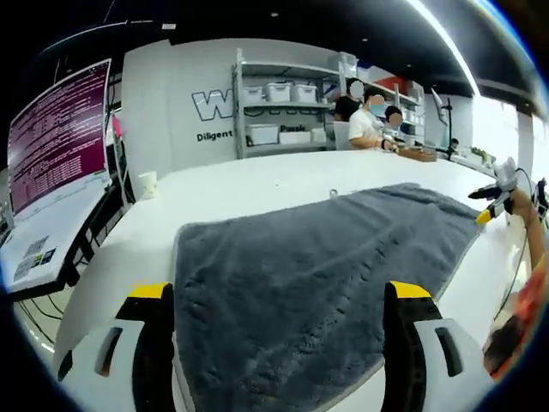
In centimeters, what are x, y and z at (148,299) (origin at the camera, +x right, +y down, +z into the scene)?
(-7.1, 5.2, 7.1)

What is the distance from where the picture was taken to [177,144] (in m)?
2.224

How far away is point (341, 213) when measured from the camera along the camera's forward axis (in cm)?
34.1

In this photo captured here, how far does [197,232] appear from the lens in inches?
11.38

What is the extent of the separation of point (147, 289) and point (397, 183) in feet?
2.224

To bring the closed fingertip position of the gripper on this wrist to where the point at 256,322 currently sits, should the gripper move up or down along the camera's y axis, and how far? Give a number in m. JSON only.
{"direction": "down", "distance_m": 0.055}

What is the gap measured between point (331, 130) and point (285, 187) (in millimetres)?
2715

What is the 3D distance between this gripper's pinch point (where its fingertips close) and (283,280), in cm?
7.5

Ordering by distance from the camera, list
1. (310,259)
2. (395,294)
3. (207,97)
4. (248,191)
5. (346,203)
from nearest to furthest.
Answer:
1. (395,294)
2. (310,259)
3. (346,203)
4. (248,191)
5. (207,97)

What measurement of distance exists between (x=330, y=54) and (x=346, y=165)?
326.7cm

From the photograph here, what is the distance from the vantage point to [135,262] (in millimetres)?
226

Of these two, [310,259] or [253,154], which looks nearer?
[310,259]

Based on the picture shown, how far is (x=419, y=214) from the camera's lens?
31.0cm

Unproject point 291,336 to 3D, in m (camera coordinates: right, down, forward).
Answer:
(0.011, 0.111, 0.125)

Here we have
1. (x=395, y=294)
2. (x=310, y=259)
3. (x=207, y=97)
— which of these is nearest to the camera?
(x=395, y=294)

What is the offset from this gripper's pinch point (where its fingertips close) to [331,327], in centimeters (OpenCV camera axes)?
(5.0, 5.8, 0.7)

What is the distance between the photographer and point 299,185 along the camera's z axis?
53.5 centimetres

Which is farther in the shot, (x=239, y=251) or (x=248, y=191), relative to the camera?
(x=248, y=191)

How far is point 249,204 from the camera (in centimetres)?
42.1

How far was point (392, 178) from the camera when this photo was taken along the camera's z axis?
0.594 m

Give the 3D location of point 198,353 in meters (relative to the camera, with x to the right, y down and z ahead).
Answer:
(-0.067, 0.124, 0.105)

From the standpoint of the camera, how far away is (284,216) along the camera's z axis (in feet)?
1.114

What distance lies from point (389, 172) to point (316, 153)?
0.597 metres

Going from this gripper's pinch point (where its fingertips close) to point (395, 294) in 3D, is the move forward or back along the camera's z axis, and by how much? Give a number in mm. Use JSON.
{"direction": "back", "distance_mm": 45}

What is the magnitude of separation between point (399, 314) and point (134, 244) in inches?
16.02

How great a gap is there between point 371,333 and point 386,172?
710 millimetres
